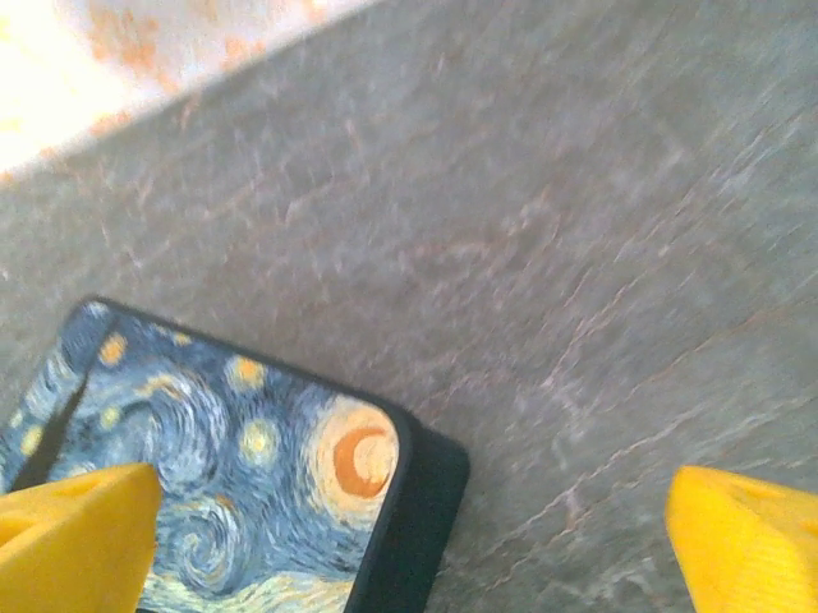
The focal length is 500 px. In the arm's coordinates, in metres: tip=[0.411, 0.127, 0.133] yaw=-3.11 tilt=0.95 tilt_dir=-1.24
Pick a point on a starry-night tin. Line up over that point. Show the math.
Starry-night tin: at (311, 497)
Where the gripper would land: (530, 511)
Gap right in the image: about -0.049 m
Gap up in the image: about 0.002 m
Image right, in the arm's axes = (cos(yaw), sin(yaw)) = (cos(-3.11), sin(-3.11)) = (-1.000, -0.032)
Image up, in the arm's axes = (-sin(yaw), cos(yaw)) = (0.032, -1.000)
Move = gap right * image right + gap up * image up = -0.049 * (-1.000, -0.032) + 0.002 * (0.032, -1.000) = (0.049, 0.000) m
Goal = tip + move = (0.411, 0.127) + (0.049, 0.000) = (0.460, 0.127) m
Length of the move = sqrt(0.049^2 + 0.000^2) = 0.049 m
Lined up to begin with (within 0.02 m)? 0.049 >= 0.02, so no
